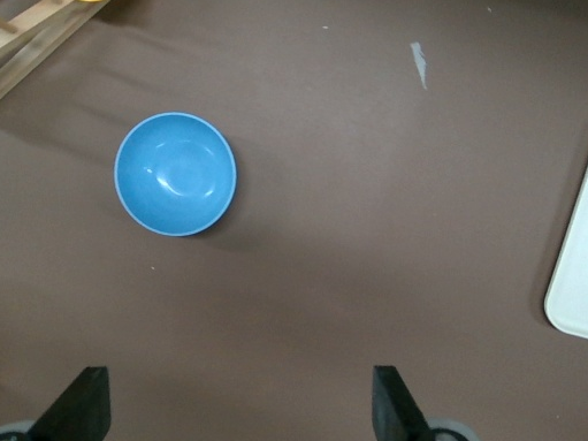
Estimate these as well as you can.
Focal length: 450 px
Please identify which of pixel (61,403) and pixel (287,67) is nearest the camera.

pixel (61,403)

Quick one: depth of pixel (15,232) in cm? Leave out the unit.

53.9

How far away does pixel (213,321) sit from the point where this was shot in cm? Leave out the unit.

54.8

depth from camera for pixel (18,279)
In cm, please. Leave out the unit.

54.6

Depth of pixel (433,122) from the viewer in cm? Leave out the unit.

51.8

